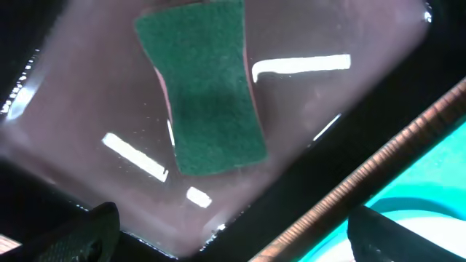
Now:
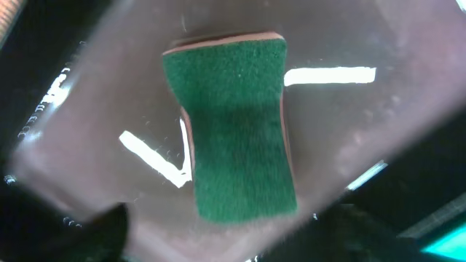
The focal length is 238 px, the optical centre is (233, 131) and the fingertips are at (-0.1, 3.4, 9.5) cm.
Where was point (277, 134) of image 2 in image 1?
[244, 88]
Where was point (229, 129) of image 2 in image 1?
[200, 84]
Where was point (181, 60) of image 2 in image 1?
[152, 21]
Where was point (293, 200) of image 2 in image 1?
[263, 148]
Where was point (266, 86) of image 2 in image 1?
[228, 42]
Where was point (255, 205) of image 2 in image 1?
[230, 153]
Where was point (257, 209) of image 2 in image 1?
[232, 157]
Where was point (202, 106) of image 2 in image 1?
[173, 64]
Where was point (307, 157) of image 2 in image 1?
[277, 118]
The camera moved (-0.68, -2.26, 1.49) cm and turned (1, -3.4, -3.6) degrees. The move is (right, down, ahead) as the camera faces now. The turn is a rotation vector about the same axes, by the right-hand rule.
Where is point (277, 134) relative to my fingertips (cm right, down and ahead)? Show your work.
Match in image 1: (244, 88)
Lens distortion: small
With the camera's turn undone = (244, 88) rotated by (-1, 3.4, 3.6) degrees = (261, 93)
Shift in y = 93 − 134 = -41 px
Pixels from centre = 93 − 131 = -38 px
Depth = (focal length × move down − pixels from centre × move ahead) / shift = (238 × (-2.26) − (-38) × 1.49) / (-41) = (-537.88 − (-56.62)) / (-41) = -481.26 / (-41) = 11.7 cm
Right of the camera = (x − centre x) × depth / focal length = (277 − 233) × 11.7 / 238 = 2.2 cm
Down from the camera = (y − centre y) × depth / focal length = (134 − 131) × 11.7 / 238 = 0.1 cm
Offset = (right, down, depth) − fingertips = (2.2, 0.1, 11.7) − (-0.1, 3.4, 9.5) = (2.3, -3.3, 2.2) cm
Between the fingers? no
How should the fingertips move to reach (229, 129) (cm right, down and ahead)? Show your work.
Match in image 1: (200, 84)
Lens distortion: small
With the camera's turn undone = (200, 84) rotated by (-1, 3.4, 3.6) degrees = (217, 87)
Shift in y = 87 − 129 = -42 px
Pixels from centre = 87 − 131 = -44 px
Depth = (focal length × move down − pixels from centre × move ahead) / shift = (238 × (-2.26) − (-44) × 1.49) / (-42) = (-537.88 − (-65.56)) / (-42) = -472.32 / (-42) = 11.2 cm
Right of the camera = (x − centre x) × depth / focal length = (229 − 233) × 11.2 / 238 = -0.2 cm
Down from the camera = (y − centre y) × depth / focal length = (129 − 131) × 11.2 / 238 = -0.1 cm
Offset = (right, down, depth) − fingertips = (-0.2, -0.1, 11.2) − (-0.1, 3.4, 9.5) = (-0.1, -3.5, 1.7) cm
Between the fingers? no
